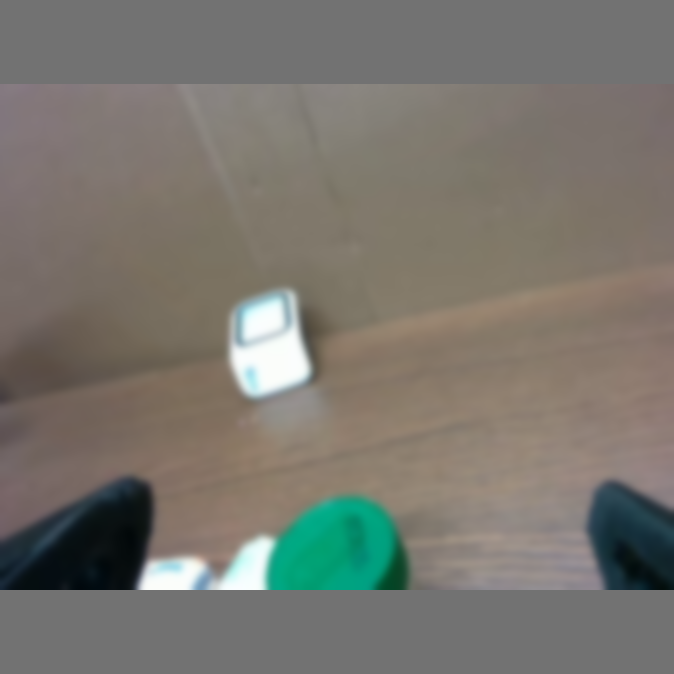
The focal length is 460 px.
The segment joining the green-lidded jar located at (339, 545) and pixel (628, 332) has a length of thirty-seven centimetres.
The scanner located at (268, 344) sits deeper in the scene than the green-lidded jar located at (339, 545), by thirty-three centimetres.
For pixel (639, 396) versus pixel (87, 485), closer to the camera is pixel (639, 396).
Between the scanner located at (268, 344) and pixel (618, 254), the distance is forty-four centimetres.
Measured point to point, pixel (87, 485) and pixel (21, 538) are fifty-three centimetres apart.
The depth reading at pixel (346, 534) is twenty-three centimetres.
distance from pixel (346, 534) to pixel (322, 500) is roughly fifteen centimetres
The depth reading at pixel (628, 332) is forty-three centimetres.
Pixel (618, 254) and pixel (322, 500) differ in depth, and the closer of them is pixel (322, 500).
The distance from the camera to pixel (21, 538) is seven centimetres.
